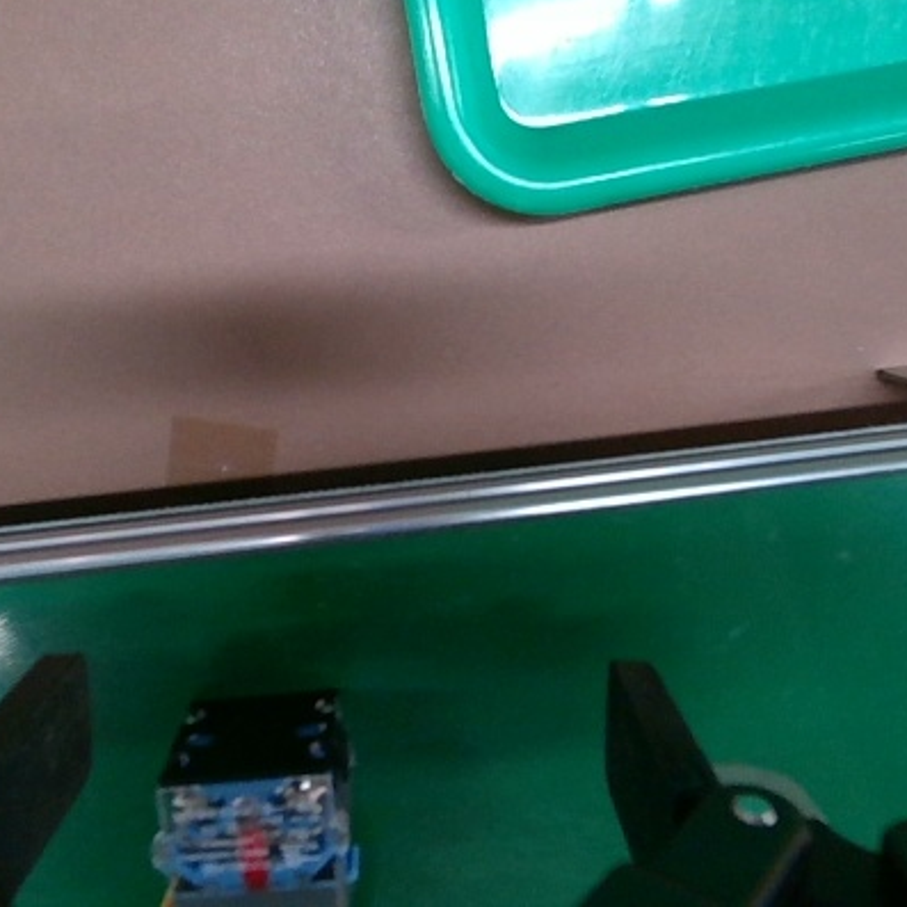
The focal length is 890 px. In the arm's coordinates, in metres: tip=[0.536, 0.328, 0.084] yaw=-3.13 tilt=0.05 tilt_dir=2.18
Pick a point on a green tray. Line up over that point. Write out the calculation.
Green tray: at (665, 3)
Spot straight below the gripper: (359, 639)
Gap right in the image ~ 0.081 m
Gap up in the image ~ 0.140 m
Image right, in the arm's axes = (cos(yaw), sin(yaw)) = (cos(-3.13), sin(-3.13)) = (-1.000, -0.012)
Image up, in the arm's axes = (-sin(yaw), cos(yaw)) = (0.012, -1.000)
Move = gap right * image right + gap up * image up = 0.081 * (-1.000, -0.012) + 0.140 * (0.012, -1.000) = (-0.079, -0.141) m
Target = tip + move = (0.536, 0.328) + (-0.079, -0.141) = (0.457, 0.187) m
Length of the move = sqrt((-0.079)**2 + (-0.141)**2) = 0.162 m
Already lined up (within 0.02 m)? 0.162 >= 0.02, so no
